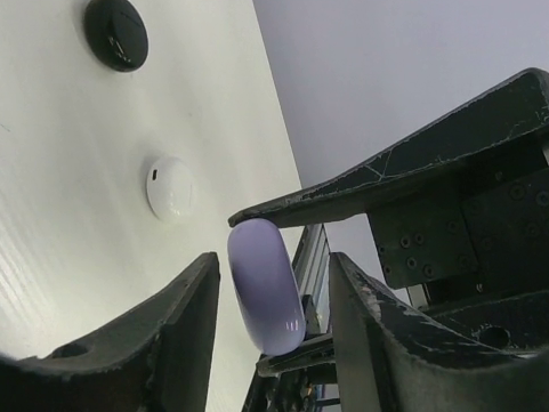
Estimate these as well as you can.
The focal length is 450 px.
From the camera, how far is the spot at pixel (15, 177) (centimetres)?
21 centimeters.
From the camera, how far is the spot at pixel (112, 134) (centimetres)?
29 centimeters.
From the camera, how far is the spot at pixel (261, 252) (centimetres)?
15 centimeters.
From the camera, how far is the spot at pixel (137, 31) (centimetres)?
29 centimeters.
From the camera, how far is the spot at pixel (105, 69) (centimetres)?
29 centimeters.
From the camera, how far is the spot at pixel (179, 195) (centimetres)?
32 centimeters.
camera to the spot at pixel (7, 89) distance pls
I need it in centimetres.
21 centimeters.
